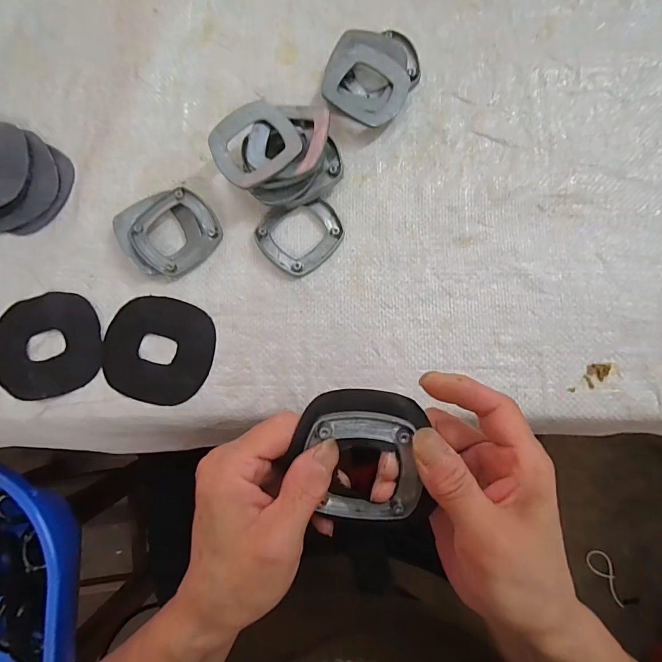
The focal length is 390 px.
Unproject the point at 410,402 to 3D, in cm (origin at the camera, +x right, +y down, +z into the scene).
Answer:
(4.2, 3.8, 20.7)

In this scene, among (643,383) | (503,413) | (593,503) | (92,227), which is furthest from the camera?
(593,503)

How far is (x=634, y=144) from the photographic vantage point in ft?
1.000

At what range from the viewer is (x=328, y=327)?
295 mm

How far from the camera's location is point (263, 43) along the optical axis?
333mm

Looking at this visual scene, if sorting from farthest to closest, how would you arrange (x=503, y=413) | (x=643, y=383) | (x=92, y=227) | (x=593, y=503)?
(x=593, y=503)
(x=92, y=227)
(x=643, y=383)
(x=503, y=413)

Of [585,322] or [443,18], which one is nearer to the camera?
[585,322]

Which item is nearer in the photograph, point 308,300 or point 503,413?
point 503,413

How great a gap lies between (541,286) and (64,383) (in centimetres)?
35.9

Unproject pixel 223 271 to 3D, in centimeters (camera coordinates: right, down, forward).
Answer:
(-8.2, -4.6, 30.3)

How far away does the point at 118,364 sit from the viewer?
0.293 meters

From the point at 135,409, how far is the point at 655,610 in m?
1.210

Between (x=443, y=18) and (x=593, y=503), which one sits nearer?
(x=443, y=18)

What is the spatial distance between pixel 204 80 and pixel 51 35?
0.492ft

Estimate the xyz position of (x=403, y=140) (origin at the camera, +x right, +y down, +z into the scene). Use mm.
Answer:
(58, -152, 315)

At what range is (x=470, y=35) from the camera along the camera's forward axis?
32.4cm

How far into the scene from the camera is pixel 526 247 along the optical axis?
0.297 meters

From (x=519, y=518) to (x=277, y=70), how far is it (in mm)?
362

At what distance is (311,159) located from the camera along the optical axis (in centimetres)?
28.1

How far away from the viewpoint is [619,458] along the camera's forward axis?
3.176ft

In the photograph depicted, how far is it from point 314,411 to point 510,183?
0.777 feet

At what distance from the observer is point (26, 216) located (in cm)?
31.1

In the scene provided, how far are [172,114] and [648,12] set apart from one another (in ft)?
1.302
